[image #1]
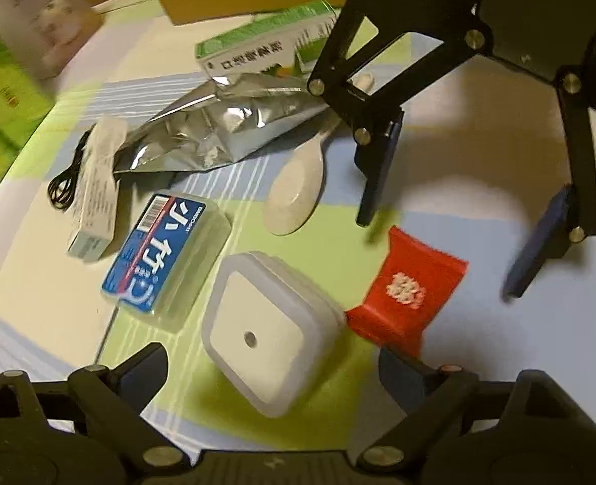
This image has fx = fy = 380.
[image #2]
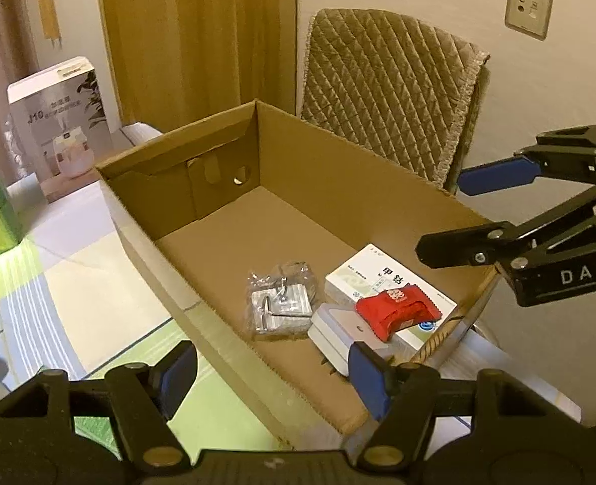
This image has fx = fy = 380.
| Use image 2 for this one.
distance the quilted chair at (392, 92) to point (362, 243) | 18.0 inches |
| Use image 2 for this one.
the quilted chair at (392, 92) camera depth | 28.6 inches |
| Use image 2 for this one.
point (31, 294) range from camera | 14.4 inches |
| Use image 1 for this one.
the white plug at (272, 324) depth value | 6.1 inches |
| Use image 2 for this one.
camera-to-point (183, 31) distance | 25.7 inches |
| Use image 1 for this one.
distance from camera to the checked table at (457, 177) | 8.7 inches |
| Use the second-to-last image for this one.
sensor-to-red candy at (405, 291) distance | 6.9 inches |
